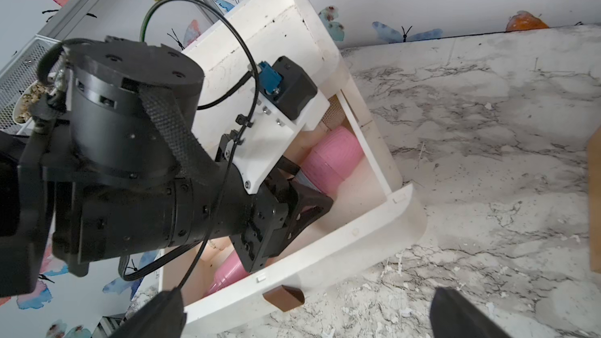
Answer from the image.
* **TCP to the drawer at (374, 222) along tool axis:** 9.9 cm.
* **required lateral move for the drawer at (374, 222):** Right.
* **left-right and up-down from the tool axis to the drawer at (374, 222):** 5.5 cm to the right; 4.7 cm down.
